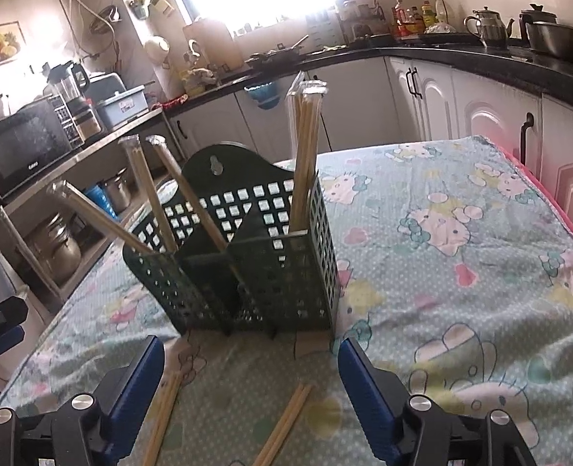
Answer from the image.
Input: I want to know how far the surface at column 334, row 389 is from the camera. (in inches)
Output: It's roughly 8.1 inches from the lens.
Input: I want to know how far the surface at column 440, row 71 is from the camera. (in inches)
Output: It's roughly 28.2 inches from the lens.
Input: I want to know how far the surface at column 65, row 215 is from the camera. (in inches)
Output: It's roughly 47.2 inches from the lens.
Input: I want to know how far the surface at column 199, row 247 is from the camera. (in inches)
Output: It's roughly 10.1 inches from the lens.
